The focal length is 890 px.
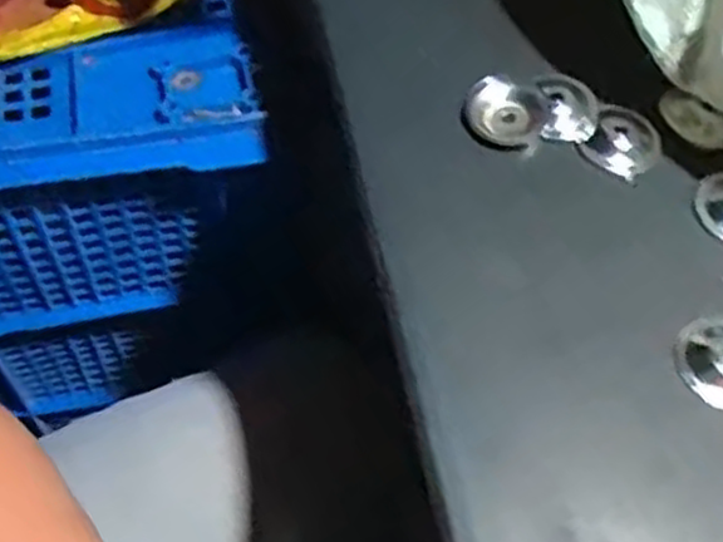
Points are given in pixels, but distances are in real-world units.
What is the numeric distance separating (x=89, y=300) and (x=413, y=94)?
0.291 meters

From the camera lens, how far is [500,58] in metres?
0.378

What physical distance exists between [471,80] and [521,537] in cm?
18.4

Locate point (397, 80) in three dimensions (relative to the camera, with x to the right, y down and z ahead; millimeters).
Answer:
(14, -78, 368)

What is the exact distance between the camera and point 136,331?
0.641 m

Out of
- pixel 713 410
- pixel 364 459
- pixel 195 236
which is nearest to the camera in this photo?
pixel 713 410

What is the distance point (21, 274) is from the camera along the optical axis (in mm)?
525

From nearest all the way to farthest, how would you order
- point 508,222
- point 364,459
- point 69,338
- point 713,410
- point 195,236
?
point 713,410 → point 508,222 → point 364,459 → point 195,236 → point 69,338

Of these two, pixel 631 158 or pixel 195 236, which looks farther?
pixel 195 236

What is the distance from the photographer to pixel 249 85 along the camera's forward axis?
0.469m

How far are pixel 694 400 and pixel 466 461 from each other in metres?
0.084

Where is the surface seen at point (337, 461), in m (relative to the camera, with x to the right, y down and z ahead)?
(-0.014, 0.100, 0.473)

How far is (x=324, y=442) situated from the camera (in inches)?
18.88

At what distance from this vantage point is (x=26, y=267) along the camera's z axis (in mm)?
520

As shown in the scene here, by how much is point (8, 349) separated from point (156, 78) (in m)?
0.236

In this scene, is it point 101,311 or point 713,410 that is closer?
point 713,410

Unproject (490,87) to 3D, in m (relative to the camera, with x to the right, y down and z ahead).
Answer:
(0.053, -0.077, 0.378)

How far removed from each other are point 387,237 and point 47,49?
26.3 centimetres

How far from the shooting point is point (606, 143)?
379 millimetres

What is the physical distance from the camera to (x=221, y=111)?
18.21 inches

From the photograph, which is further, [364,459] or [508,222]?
[364,459]

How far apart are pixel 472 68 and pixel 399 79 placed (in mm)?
32

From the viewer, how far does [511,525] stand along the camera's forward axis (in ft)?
0.981
